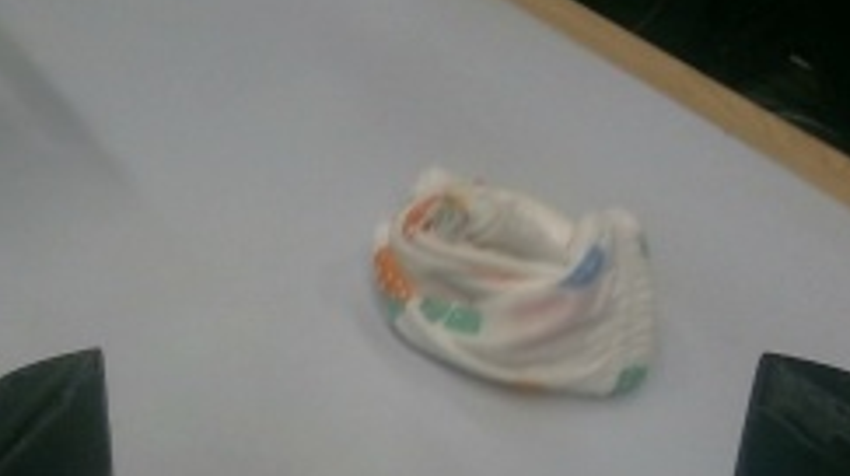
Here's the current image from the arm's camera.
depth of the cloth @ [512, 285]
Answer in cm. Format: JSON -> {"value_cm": 25.9}
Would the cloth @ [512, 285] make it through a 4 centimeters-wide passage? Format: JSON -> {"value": false}
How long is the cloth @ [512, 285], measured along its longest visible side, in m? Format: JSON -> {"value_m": 0.102}
